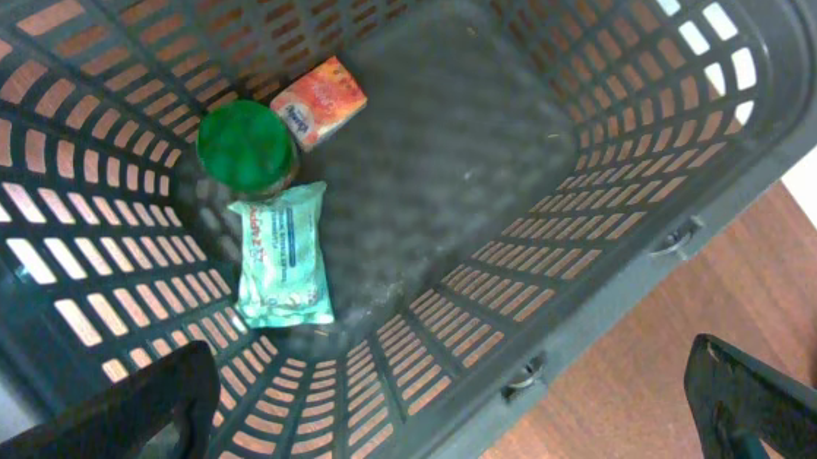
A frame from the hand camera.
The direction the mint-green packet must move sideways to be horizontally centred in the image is right.
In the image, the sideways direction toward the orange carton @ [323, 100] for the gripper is left.
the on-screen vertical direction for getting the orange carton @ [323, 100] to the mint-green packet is down
